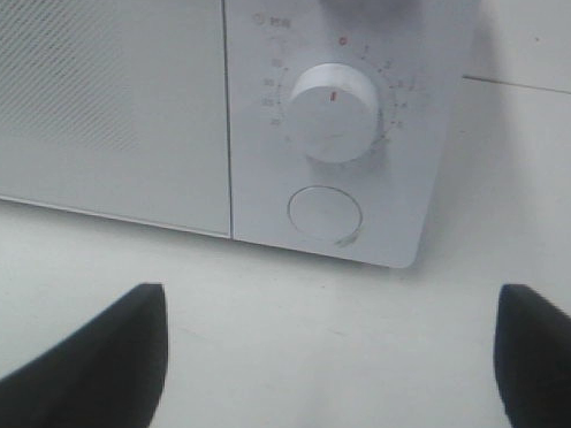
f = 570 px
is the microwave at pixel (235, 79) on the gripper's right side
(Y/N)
N
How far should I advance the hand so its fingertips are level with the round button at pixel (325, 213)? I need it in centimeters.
14.7 cm
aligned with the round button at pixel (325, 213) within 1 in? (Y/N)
N
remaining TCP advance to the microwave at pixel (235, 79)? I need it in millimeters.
134 mm
